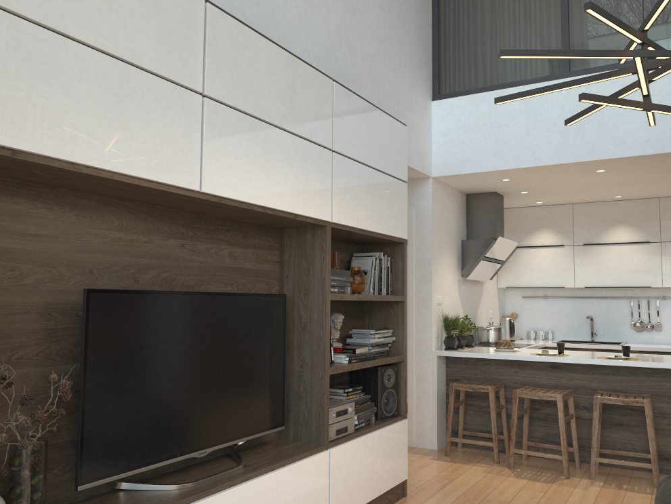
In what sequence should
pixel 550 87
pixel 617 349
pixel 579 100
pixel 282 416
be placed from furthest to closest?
pixel 617 349 > pixel 282 416 > pixel 550 87 > pixel 579 100

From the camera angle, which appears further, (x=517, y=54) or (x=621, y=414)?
(x=621, y=414)

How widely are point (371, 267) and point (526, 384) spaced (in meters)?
2.12

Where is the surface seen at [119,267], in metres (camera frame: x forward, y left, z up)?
(2.41, 0.87, -0.06)

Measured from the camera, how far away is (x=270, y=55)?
110 inches

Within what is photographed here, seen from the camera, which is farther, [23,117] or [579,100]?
[579,100]

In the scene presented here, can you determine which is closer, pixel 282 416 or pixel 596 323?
pixel 282 416

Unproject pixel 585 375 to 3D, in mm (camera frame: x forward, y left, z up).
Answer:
(4850, -2021, -996)

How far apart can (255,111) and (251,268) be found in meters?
0.85

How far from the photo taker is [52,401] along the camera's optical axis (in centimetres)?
214

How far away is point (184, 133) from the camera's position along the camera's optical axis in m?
2.29

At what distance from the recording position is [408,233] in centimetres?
549

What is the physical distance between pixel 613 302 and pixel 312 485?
16.5ft

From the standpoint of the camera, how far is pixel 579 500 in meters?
3.89

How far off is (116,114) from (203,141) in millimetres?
422

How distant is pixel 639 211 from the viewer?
6416 mm

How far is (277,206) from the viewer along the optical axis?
2791 millimetres

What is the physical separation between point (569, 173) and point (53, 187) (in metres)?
4.33

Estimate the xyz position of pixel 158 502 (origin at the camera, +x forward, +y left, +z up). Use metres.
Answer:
(2.20, 0.65, -0.92)

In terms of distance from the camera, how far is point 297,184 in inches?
116

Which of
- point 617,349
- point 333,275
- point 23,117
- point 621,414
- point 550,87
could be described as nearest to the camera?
point 23,117

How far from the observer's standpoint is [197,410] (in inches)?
101

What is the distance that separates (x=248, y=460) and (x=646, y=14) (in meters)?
4.40
